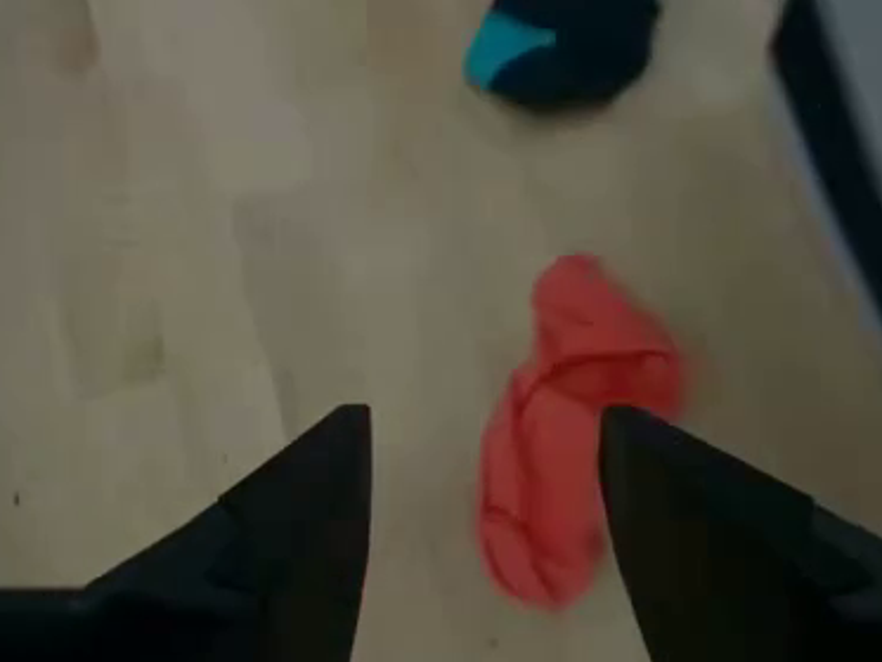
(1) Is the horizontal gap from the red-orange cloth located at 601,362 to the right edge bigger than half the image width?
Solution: no
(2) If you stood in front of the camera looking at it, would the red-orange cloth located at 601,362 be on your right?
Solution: no
